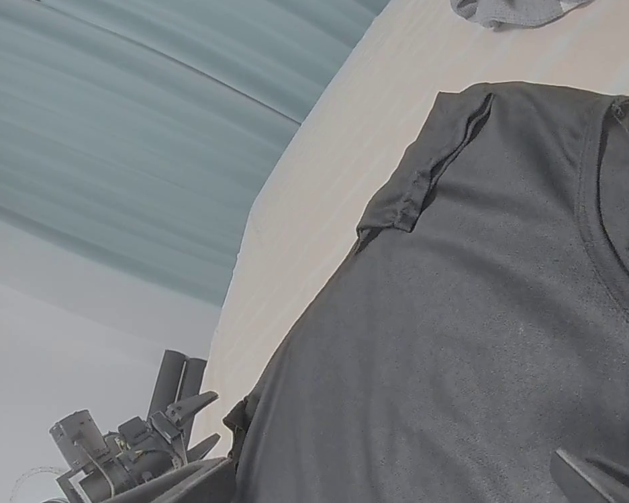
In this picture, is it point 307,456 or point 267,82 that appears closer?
point 307,456

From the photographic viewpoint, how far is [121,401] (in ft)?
6.860

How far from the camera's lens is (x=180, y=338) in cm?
243.7

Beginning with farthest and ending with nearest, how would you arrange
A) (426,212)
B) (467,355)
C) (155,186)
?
(155,186) → (426,212) → (467,355)

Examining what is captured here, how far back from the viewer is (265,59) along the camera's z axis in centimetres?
141.5

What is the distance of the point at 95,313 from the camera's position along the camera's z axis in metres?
2.232

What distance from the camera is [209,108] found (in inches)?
62.30

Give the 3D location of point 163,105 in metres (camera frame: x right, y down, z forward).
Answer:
(-0.723, -0.685, 1.562)

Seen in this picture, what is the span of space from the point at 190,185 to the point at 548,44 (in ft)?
6.240

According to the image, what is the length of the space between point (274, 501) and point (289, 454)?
56mm

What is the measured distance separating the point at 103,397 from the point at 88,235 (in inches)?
40.85

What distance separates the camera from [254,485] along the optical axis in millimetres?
366

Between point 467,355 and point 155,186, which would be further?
point 155,186

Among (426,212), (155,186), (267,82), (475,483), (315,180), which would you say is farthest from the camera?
(155,186)

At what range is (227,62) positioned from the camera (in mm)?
1426

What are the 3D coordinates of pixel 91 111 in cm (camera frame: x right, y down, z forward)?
(-110.7, -68.7, 155.1)

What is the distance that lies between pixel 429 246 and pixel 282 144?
5.124ft

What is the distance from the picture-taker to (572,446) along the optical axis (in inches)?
4.00

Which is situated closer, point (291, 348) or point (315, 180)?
point (291, 348)

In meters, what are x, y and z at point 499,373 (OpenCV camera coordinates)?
(0.093, 0.061, 0.153)

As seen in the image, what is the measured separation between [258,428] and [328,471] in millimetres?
187

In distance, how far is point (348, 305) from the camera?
0.329 m

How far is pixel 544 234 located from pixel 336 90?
0.916 meters
